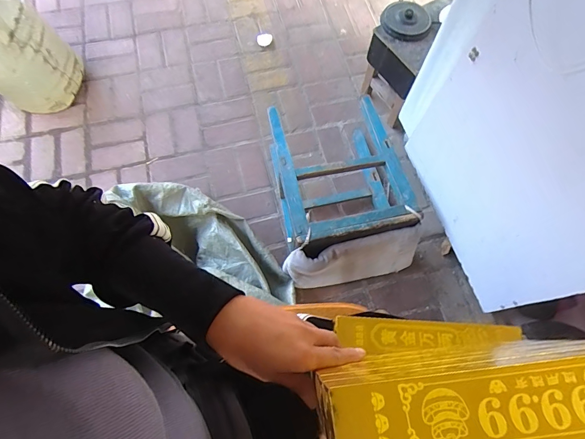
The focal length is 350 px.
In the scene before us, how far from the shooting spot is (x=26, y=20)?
3.463ft

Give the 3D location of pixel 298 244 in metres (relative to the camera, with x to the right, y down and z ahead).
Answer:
(0.016, 0.063, 0.882)

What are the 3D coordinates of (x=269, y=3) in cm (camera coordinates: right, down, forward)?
(-10.1, -94.2, 153.8)

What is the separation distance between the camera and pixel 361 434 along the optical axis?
0.606 feet

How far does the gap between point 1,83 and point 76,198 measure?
44.11 inches

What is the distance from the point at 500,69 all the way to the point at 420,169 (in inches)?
14.91

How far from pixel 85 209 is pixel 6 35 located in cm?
106.1

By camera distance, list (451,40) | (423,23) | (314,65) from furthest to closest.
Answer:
(314,65)
(423,23)
(451,40)

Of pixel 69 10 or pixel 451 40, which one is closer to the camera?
pixel 451 40

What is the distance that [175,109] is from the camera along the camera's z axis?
4.329 feet

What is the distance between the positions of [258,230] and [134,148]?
531mm

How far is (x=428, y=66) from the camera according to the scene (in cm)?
93.5

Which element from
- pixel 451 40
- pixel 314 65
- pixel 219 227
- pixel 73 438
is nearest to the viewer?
pixel 73 438

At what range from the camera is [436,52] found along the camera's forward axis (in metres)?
0.891

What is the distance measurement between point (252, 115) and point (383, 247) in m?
0.725

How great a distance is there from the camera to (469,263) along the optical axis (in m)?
0.908

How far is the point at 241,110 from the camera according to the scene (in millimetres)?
1336

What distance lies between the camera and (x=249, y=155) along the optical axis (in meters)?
1.265

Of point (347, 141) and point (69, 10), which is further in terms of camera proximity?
point (69, 10)

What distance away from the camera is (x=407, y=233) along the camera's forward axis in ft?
3.082

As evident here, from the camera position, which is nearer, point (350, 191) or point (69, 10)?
point (350, 191)

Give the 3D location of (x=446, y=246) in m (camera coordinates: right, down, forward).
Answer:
(0.494, 0.085, 1.127)

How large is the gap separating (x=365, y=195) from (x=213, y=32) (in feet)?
3.178
